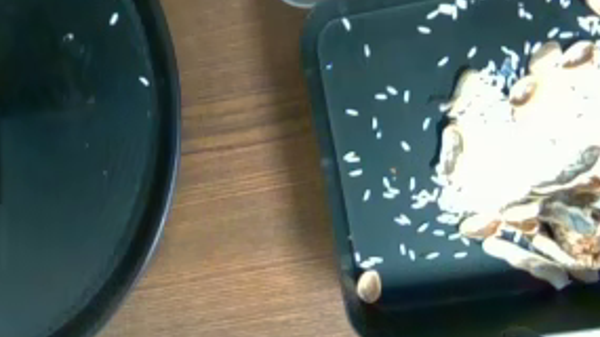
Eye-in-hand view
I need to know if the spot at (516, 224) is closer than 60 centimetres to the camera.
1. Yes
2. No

1. Yes

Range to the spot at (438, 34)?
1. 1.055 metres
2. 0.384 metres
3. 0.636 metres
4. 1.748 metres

2. 0.384 metres

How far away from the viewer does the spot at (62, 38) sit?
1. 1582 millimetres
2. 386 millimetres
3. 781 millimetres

2. 386 millimetres

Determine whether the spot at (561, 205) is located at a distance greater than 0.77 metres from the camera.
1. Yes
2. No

2. No

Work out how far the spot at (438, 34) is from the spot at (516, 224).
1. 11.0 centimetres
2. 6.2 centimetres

1. 11.0 centimetres

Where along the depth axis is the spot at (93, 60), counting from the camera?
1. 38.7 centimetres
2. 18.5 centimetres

1. 38.7 centimetres

